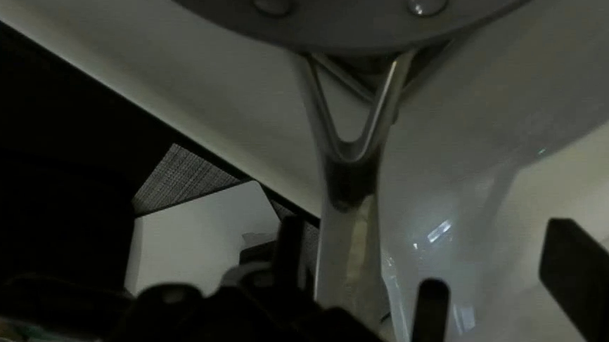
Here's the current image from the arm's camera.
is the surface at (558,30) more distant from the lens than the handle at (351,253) Yes.
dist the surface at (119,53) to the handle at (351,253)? Around 15.3 cm.
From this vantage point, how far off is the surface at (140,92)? Around 26.4 cm.
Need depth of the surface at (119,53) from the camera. Around 25.6 cm.
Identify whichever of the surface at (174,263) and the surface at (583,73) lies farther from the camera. The surface at (174,263).
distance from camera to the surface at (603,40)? Around 24.6 cm.
